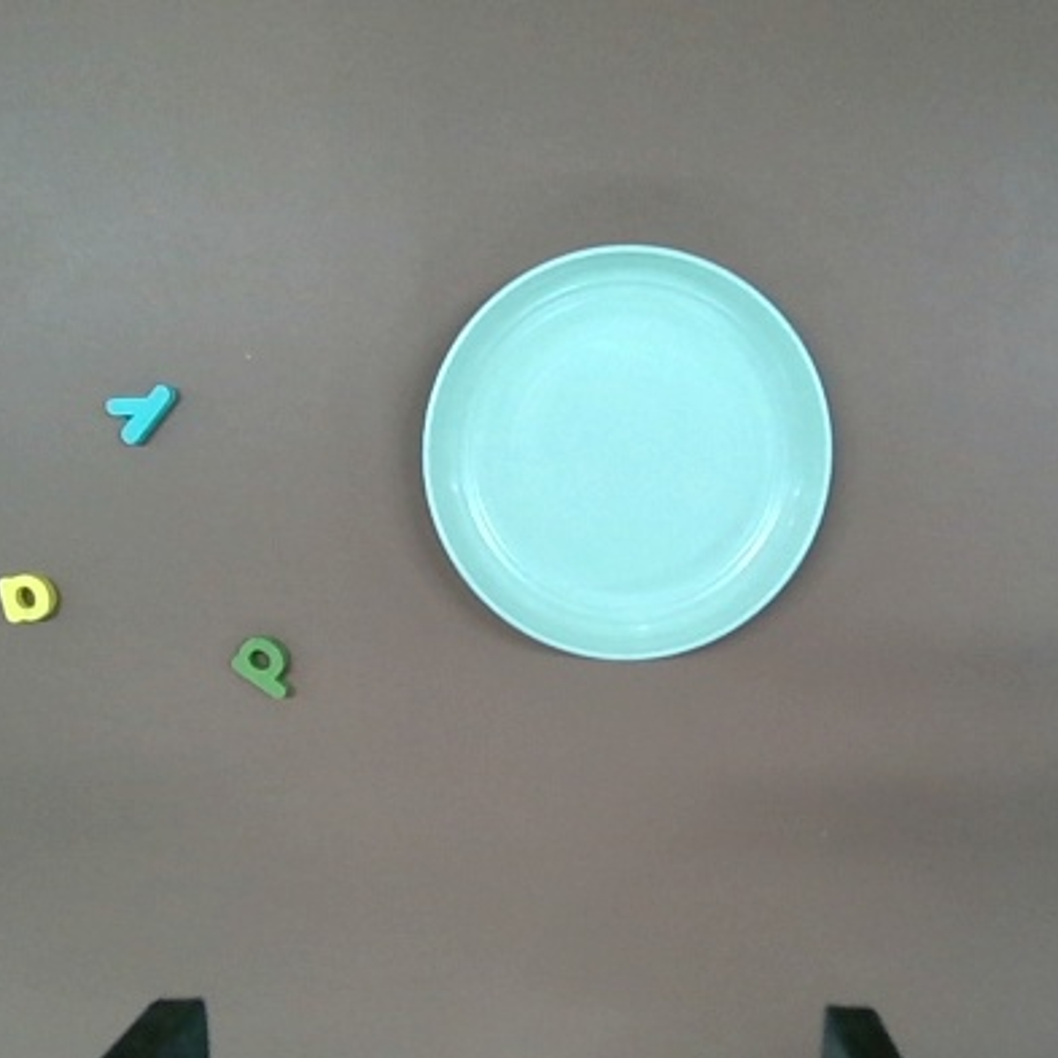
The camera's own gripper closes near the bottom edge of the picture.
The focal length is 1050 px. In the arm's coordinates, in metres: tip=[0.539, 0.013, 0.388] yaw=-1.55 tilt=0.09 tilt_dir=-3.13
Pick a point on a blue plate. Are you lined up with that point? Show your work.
Blue plate: at (625, 418)
Going straight down, the gripper lands at: (565, 614)
Error right in the picture ≈ 0.032 m
Error up in the picture ≈ 0.098 m
Picture right, in the arm's axes = (cos(yaw), sin(yaw)) = (cos(-1.55), sin(-1.55)) = (0.021, -1.000)
Picture up, in the arm's axes = (-sin(yaw), cos(yaw)) = (1.000, 0.021)
Move = error right × picture right + error up × picture up = 0.032 × (0.021, -1.000) + 0.098 × (1.000, 0.021) = (0.099, -0.030) m
Goal = tip + move = (0.539, 0.013) + (0.099, -0.030) = (0.638, -0.017) m
Length of the move = √(0.099² + (-0.030)²) = 0.103 m
Lined up (within 0.02 m)? 0.103 ≥ 0.02, so no
